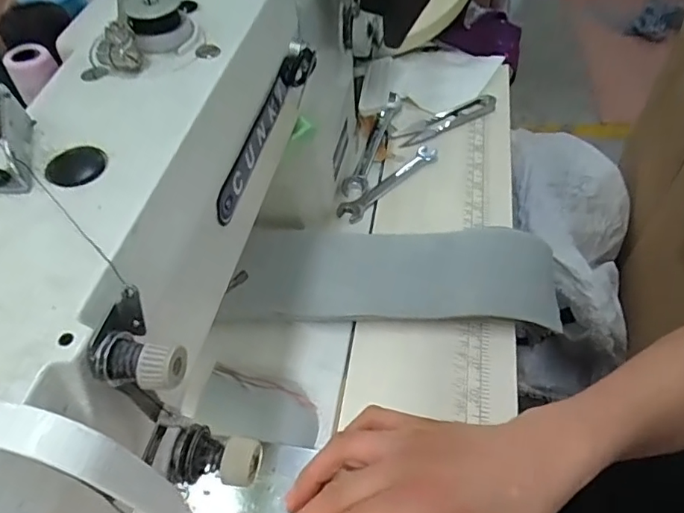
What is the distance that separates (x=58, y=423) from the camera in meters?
0.121

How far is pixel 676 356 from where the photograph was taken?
35.0 cm

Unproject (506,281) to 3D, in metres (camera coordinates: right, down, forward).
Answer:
(0.124, 0.019, 0.387)

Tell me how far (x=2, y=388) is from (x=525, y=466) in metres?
0.245

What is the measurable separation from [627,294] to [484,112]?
60.3 centimetres

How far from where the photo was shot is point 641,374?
346 mm

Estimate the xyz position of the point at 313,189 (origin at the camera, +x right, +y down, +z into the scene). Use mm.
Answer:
(-23, -56, 439)

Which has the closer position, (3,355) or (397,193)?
(3,355)

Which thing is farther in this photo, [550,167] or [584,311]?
[550,167]

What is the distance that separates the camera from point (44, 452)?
11.8 cm

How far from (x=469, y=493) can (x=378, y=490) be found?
4.8 cm

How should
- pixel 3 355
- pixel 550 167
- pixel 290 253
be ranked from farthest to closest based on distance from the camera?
pixel 550 167 > pixel 290 253 > pixel 3 355

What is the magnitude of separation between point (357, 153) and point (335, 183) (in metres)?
0.074

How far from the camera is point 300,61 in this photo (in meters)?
0.305

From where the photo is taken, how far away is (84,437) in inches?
4.83

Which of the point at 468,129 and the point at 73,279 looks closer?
the point at 73,279

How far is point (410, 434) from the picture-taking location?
1.017 feet

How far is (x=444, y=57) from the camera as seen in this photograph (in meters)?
0.574

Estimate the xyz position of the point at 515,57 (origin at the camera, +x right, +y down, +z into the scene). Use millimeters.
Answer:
(199, -229, 592)

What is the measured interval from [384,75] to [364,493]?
14.04 inches

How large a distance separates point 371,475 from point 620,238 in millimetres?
923

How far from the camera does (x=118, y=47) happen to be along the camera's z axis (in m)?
0.231

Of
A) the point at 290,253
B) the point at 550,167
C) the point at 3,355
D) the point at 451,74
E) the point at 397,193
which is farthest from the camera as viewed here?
the point at 550,167
